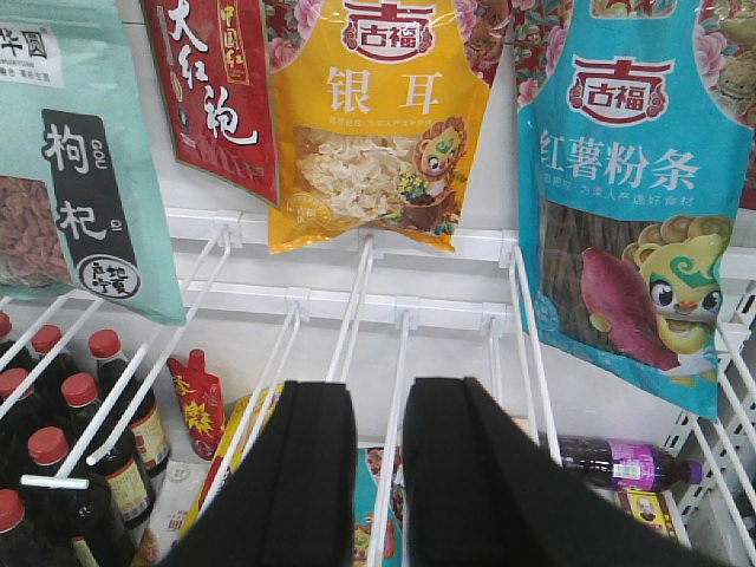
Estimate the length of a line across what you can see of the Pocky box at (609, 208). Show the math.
Physical size ≈ 17.0 cm
Endpoints: (521, 208), (736, 208)
Size in pixels = 736 - 521 = 215 px
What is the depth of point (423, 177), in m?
0.49
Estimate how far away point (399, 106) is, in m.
0.45
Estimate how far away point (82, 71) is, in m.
0.24
